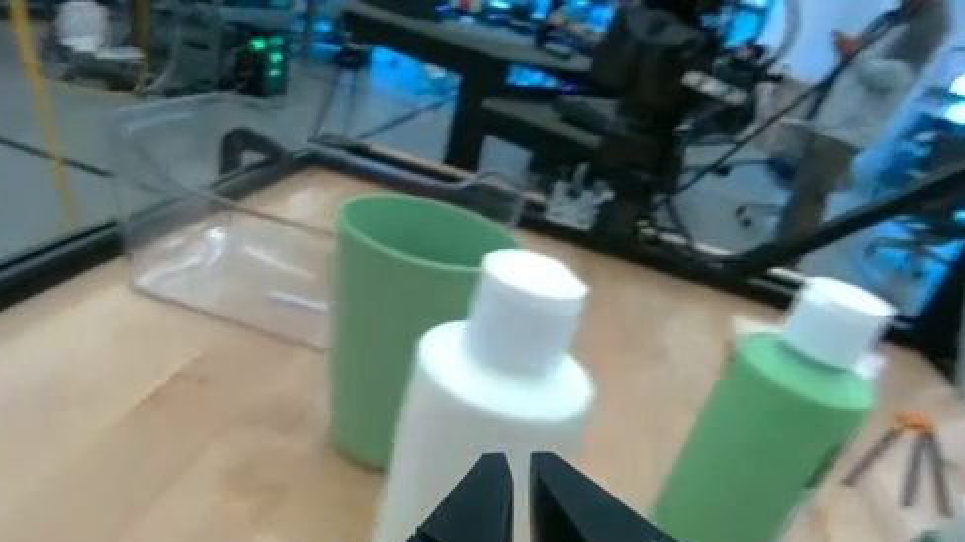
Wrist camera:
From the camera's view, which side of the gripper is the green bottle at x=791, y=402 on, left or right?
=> right
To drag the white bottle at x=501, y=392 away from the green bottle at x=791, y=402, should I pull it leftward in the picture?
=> yes
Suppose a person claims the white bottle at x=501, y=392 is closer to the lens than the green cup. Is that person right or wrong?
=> right
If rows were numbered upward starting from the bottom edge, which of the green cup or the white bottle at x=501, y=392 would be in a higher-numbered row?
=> the green cup
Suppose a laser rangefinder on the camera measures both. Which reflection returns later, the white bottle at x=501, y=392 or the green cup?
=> the green cup
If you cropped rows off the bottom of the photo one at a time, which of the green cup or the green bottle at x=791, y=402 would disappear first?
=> the green bottle
